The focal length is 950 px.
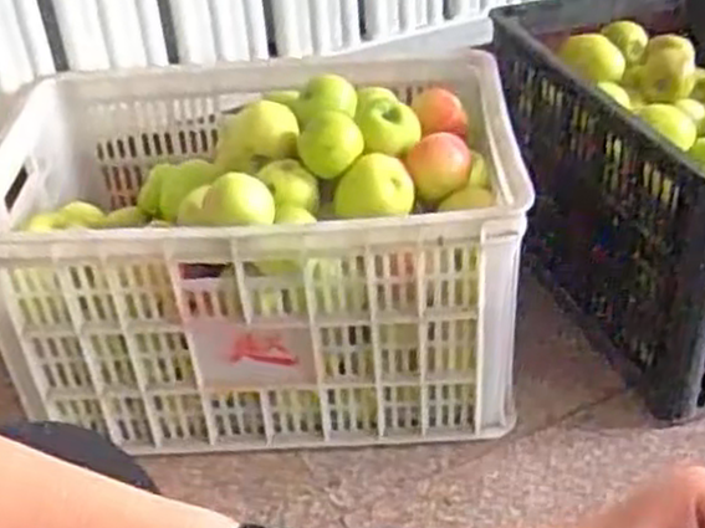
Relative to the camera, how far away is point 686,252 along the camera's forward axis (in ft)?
3.164

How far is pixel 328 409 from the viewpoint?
99.3 cm

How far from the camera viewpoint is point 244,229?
0.862 m

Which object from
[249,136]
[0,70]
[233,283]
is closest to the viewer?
[233,283]

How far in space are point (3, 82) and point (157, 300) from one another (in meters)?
0.406

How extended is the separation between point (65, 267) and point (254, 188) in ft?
0.633

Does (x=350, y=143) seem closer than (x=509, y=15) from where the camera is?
Yes

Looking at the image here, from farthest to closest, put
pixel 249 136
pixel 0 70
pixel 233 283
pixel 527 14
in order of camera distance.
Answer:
pixel 527 14, pixel 0 70, pixel 249 136, pixel 233 283

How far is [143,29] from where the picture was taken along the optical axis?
1.394m

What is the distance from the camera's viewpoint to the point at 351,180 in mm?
946

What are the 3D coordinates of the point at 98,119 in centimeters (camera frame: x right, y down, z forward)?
(-31.7, -17.8, 121.4)

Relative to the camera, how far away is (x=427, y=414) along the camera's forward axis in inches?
39.10

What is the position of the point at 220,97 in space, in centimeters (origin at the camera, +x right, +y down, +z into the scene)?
(-16.3, -20.4, 120.1)

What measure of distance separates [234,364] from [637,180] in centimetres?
46.5

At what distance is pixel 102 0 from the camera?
1.374 metres

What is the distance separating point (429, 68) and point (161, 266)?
1.510 ft

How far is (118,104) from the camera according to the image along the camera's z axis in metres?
1.206

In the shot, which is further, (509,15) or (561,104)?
(509,15)

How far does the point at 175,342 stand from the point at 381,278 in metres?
0.217

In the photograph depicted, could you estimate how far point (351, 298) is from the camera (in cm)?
91.3

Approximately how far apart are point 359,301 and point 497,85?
355 mm

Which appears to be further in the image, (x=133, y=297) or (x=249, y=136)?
(x=249, y=136)

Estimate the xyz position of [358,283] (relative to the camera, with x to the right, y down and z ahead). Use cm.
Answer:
(0.6, 2.0, 90.6)
